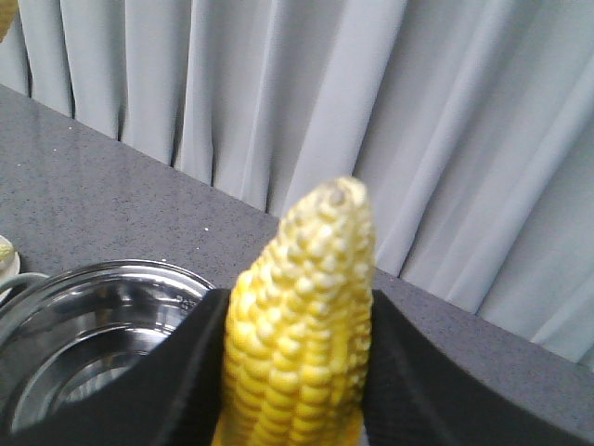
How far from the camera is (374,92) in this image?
0.598 metres

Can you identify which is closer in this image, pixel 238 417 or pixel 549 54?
pixel 238 417

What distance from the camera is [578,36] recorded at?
1.648ft

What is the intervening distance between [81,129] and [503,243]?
78.2 cm

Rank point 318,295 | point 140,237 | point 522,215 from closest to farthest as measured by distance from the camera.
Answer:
point 318,295 → point 522,215 → point 140,237

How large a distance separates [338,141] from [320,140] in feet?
0.099

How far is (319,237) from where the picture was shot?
0.093 m

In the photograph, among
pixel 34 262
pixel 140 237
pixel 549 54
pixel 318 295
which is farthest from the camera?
pixel 140 237

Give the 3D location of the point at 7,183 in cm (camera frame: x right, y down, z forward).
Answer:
(-46.8, -4.2, 74.4)

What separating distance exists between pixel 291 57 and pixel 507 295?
46.1cm

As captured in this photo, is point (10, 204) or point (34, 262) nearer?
point (34, 262)

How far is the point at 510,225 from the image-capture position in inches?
23.50

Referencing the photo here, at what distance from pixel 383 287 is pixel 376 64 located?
1.099 feet

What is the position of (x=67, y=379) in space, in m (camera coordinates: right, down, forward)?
(-0.236, 0.173, 0.473)

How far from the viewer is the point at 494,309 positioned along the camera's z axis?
693mm

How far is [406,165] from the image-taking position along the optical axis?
26.23 inches

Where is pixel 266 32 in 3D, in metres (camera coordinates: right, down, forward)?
(-0.046, -0.254, 0.661)

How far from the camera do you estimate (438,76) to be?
594 millimetres

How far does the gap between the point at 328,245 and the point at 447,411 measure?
36 millimetres

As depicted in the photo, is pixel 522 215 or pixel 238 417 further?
pixel 522 215

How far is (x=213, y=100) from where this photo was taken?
75.4 centimetres

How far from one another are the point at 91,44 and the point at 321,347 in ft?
2.813

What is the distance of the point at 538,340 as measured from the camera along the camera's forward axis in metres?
0.676
